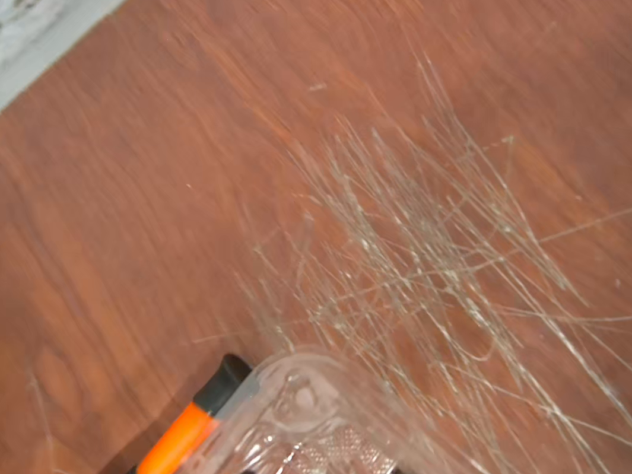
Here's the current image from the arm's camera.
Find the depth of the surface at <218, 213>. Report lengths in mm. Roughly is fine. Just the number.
165
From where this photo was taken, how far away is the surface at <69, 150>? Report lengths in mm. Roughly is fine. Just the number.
185
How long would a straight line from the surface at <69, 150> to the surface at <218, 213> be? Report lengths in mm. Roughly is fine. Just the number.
77
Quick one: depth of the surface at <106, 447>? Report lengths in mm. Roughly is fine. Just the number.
151
